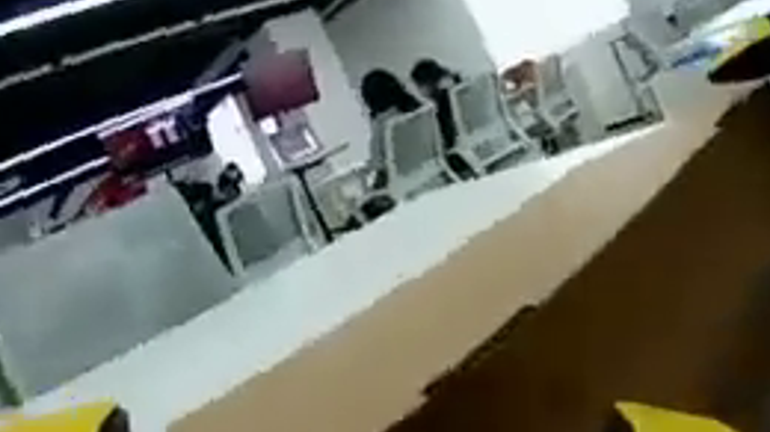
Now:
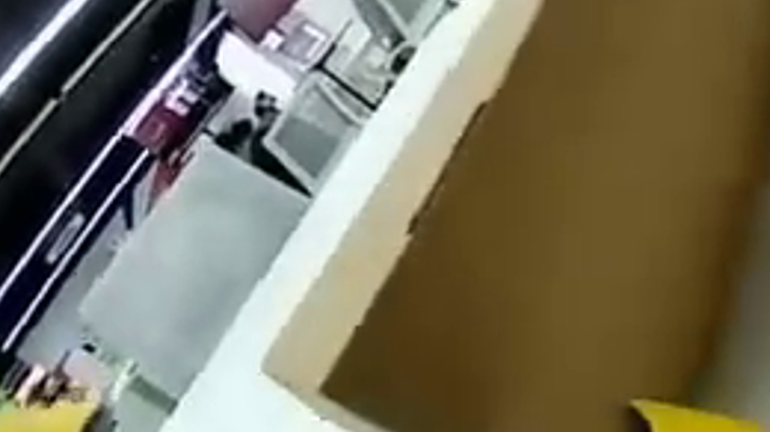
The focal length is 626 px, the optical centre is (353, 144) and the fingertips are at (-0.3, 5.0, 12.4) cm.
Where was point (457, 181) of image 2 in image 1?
[480, 367]
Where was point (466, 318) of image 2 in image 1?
out of view
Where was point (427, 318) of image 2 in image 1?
out of view
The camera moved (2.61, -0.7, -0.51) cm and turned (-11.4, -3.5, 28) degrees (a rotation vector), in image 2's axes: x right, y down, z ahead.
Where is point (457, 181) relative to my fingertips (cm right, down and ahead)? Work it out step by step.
In image 1: (480, 367)
Lens distortion: too large to triangulate
Depth: about 14.4 cm
Right of the camera = (x - centre x) * depth / focal length = (457 - 353) * 14.4 / 626 = 2.4 cm
Down from the camera = (y - centre y) * depth / focal length = (181 - 144) * 14.4 / 626 = 0.9 cm
From the fingertips = (right, down, depth) - fingertips = (2.4, 0.9, 14.4) - (-0.3, 5.0, 12.4) = (2.7, -4.1, 2.0) cm
Between the fingers? no
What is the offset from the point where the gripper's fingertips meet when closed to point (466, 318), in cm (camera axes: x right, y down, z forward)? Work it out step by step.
In image 1: out of view, so can't triangulate
Depth: about 13.7 cm
Right of the camera: about 2.6 cm
Down from the camera: about 4.0 cm
From the fingertips = (right, down, depth) - fingertips = (2.6, 4.0, 13.7) - (-0.3, 5.0, 12.4) = (2.9, -1.0, 1.3) cm
Between the fingers? maybe
